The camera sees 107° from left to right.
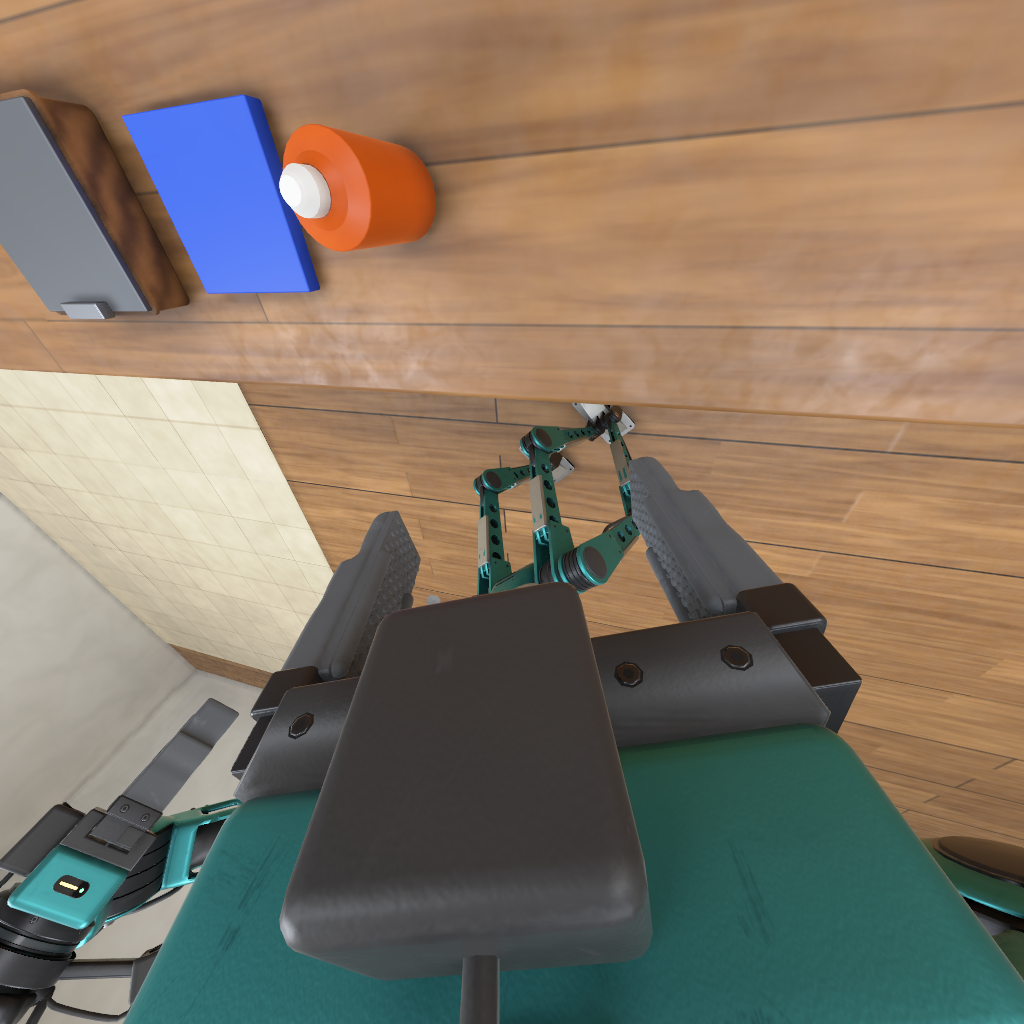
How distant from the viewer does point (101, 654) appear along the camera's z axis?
3.801 meters

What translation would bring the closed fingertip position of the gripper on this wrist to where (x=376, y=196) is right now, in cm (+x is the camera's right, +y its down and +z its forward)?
(-10.0, -22.8, 11.1)

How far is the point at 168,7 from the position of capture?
31.7cm

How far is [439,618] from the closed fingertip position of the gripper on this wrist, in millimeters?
106

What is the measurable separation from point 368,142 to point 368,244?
2.48 inches

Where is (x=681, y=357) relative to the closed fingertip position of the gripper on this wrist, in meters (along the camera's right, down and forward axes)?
(0.168, -0.155, 0.216)

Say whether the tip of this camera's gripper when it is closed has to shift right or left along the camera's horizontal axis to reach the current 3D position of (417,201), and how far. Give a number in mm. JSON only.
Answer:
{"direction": "left", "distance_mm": 83}

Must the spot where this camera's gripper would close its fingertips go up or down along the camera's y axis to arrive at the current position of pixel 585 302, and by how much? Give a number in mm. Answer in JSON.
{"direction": "up", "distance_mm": 207}

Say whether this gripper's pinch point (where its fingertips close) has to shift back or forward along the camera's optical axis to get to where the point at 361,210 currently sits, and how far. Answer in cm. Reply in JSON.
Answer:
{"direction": "forward", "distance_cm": 10.9}

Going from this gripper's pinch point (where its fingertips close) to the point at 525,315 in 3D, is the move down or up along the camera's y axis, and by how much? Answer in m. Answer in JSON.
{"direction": "up", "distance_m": 0.205}

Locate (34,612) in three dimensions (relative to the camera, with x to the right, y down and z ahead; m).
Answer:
(-4.225, 0.889, 3.306)

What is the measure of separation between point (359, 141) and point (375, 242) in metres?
0.058

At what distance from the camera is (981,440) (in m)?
1.058

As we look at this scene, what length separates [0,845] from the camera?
10.790ft

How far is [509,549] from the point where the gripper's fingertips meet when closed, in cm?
170.3

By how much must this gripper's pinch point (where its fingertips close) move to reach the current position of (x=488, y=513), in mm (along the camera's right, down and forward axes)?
(-65, 3, 841)

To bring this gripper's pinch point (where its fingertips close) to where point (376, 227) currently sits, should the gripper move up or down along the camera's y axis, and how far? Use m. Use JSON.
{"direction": "up", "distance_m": 0.216}

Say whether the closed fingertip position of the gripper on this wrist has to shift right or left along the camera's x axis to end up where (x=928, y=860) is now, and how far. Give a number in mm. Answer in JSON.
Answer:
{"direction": "right", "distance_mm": 42}

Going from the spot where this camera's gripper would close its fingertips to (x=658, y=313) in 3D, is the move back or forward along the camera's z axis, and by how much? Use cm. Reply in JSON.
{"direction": "forward", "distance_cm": 19.9}

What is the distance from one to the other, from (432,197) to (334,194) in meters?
0.119
